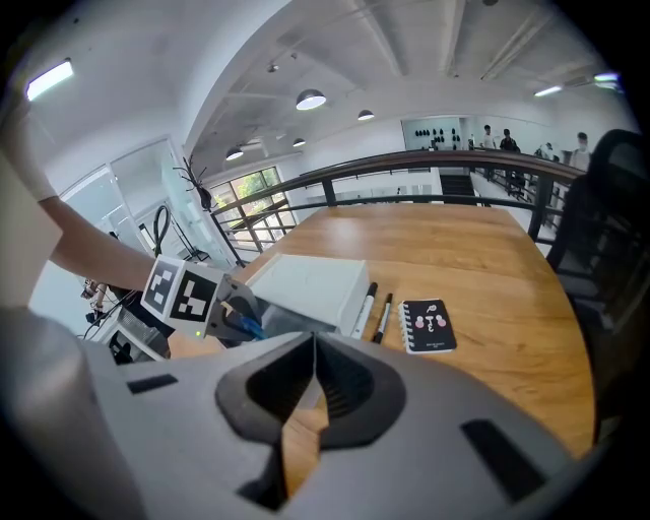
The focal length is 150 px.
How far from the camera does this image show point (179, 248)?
3.410m

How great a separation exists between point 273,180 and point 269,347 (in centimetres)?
718.3

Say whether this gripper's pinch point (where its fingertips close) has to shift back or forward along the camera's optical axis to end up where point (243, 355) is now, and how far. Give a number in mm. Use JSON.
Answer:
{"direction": "back", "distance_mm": 38}

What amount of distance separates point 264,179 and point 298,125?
99.50 inches

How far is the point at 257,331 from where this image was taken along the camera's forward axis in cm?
25.5

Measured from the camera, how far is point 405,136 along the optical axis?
448.3cm

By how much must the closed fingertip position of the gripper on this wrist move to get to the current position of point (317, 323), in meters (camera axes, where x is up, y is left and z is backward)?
(-0.074, -0.003, -0.179)

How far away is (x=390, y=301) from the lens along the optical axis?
11.24 inches

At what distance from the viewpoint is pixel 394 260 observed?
0.382 metres

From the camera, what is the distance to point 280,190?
48.50 inches

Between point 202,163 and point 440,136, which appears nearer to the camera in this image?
point 202,163

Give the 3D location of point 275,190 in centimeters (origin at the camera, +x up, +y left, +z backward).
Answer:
(60.3, 38.5, -126.6)

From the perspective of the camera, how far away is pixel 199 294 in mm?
155

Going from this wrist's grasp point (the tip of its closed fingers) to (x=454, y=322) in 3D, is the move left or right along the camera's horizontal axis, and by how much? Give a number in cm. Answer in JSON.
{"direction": "right", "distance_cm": 24.2}

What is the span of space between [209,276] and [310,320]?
20.3 centimetres

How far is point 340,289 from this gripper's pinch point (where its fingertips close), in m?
0.156

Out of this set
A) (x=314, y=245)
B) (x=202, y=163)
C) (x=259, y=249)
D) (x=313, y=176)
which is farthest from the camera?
(x=202, y=163)

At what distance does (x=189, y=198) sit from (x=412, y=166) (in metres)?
2.757

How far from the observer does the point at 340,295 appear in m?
0.248

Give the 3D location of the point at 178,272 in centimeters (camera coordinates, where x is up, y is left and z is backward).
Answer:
(-1.6, 16.0, -13.8)

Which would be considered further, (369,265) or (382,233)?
(382,233)

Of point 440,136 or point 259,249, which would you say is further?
point 440,136

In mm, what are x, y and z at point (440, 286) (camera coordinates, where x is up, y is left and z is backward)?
(-60, -255, -272)

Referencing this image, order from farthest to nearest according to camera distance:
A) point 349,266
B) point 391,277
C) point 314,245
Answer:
point 314,245 > point 391,277 > point 349,266

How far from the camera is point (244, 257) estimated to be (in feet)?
7.874

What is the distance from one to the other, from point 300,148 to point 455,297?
7576 mm

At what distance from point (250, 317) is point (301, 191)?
7156mm
